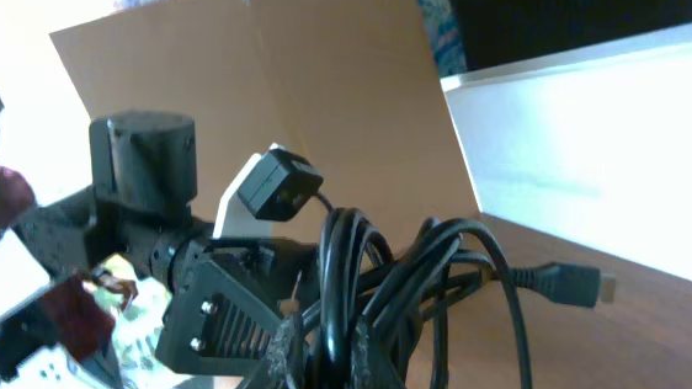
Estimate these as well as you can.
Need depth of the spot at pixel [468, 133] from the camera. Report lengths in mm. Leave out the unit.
1059
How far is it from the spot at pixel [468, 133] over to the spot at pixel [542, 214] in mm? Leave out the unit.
280
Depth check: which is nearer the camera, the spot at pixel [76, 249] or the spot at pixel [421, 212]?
spot at pixel [76, 249]
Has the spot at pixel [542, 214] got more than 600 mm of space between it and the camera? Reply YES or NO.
YES
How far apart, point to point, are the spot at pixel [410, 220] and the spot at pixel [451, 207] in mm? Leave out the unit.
128
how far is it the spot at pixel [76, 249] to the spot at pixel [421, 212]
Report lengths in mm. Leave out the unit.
910
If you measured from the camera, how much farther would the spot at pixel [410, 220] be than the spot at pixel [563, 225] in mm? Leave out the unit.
223
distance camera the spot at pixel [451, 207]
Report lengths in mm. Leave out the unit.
1125
